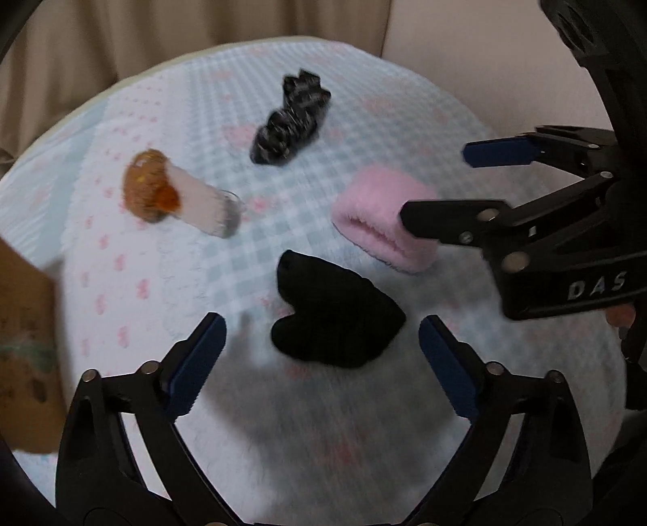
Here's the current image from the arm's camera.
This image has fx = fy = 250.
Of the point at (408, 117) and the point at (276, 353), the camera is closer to the point at (276, 353).
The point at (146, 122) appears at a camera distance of 24.8 cm.
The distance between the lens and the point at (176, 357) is 7.4 cm.
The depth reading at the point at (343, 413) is 12.1 cm.
